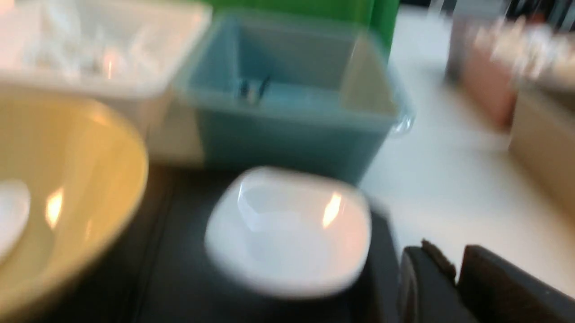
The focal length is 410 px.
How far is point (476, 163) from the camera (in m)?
0.54
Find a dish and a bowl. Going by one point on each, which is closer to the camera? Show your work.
Dish: at (287, 231), depth ≈ 36.7 cm
Bowl: at (67, 189), depth ≈ 33.3 cm
Compare the depths: 33.3 < 36.7
Answer: bowl
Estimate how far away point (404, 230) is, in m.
0.41
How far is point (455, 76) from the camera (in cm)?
75.0
